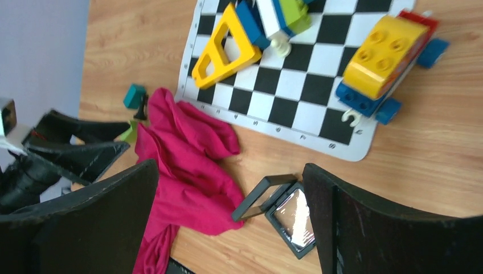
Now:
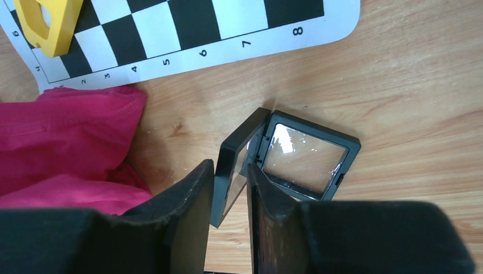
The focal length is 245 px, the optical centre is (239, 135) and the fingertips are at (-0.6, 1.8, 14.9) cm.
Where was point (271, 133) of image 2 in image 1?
[291, 192]
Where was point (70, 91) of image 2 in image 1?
[195, 109]
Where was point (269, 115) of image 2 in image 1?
[295, 181]
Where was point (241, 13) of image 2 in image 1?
[308, 121]
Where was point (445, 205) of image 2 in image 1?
out of view
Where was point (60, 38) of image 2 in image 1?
[209, 82]
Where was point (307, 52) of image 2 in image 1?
[332, 159]
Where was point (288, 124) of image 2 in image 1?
[302, 192]
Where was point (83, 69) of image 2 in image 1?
[207, 100]
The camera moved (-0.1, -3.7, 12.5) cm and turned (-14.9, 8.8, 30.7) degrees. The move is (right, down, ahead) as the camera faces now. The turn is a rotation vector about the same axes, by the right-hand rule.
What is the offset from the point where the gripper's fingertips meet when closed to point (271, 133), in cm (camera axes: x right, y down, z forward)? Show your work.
Match in image 1: (291, 192)
Lens distortion: small
Corrected for the turn = (291, 192) rotated by (14.9, -8.8, -30.7) degrees = (258, 106)
Shift in y = 106 - 133 = -27 px
Pixels from centre = 106 - 135 = -29 px
Depth = (focal length * move down - pixels from centre * move ahead) / shift = (245 * (-3.7) - (-29) * 12.5) / (-27) = (-906.5 - (-362.5)) / (-27) = -544 / (-27) = 20.1 cm
Right of the camera = (x - centre x) * depth / focal length = (271 - 239) * 20.1 / 245 = 2.6 cm
Down from the camera = (y - centre y) * depth / focal length = (133 - 135) * 20.1 / 245 = -0.2 cm
Offset = (right, down, depth) - fingertips = (2.6, -0.2, 20.1) - (-0.6, 1.8, 14.9) = (3.2, -2.0, 5.2) cm
Would the fingertips close on that exact spot? no
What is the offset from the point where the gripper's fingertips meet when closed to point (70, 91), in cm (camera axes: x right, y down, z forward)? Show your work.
Match in image 1: (195, 109)
Lens distortion: small
Corrected for the turn = (195, 109) rotated by (14.9, -8.8, -30.7) degrees = (127, 82)
Shift in x = 127 - 70 = 57 px
Pixels from centre = 127 - 239 = -112 px
Depth = (focal length * move right - pixels from centre * move ahead) / shift = (245 * (-0.1) - (-112) * 12.5) / 57 = (-24.5 - (-1400)) / 57 = 1375.5 / 57 = 24.1 cm
Right of the camera = (x - centre x) * depth / focal length = (70 - 239) * 24.1 / 245 = -16.6 cm
Down from the camera = (y - centre y) * depth / focal length = (91 - 135) * 24.1 / 245 = -4.3 cm
Offset = (right, down, depth) - fingertips = (-16.6, -4.3, 24.1) - (-0.6, 1.8, 14.9) = (-16.0, -6.1, 9.2) cm
Would the fingertips close on that exact spot? no
